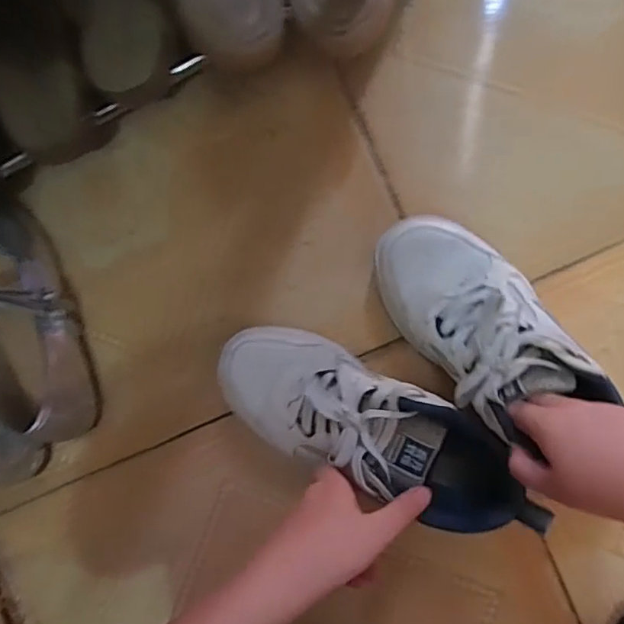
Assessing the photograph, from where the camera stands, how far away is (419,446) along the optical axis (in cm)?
43.6

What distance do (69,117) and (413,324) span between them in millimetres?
338

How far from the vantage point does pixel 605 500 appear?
31.7 cm

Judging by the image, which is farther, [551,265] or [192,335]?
[192,335]

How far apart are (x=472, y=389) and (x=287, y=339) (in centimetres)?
16.2

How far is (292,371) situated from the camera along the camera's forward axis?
470mm

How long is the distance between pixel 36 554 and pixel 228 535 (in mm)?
195

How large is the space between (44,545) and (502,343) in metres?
0.47

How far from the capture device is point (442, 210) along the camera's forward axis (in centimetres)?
54.5

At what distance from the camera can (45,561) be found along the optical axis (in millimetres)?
550

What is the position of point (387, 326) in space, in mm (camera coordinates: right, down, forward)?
(70, 14, 525)

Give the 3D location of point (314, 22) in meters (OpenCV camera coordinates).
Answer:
(0.004, -0.215, 0.456)

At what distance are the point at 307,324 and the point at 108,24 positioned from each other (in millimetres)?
291

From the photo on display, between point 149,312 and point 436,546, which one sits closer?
point 436,546

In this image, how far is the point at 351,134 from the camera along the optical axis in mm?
547

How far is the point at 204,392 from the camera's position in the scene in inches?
22.56

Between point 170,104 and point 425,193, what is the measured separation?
25.4 cm

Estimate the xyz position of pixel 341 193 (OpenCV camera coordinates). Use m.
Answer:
(0.029, -0.108, 0.543)

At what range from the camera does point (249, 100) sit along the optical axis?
1.835ft

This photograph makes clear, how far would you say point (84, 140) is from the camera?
1.765 ft

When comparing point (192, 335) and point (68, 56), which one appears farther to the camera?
point (192, 335)
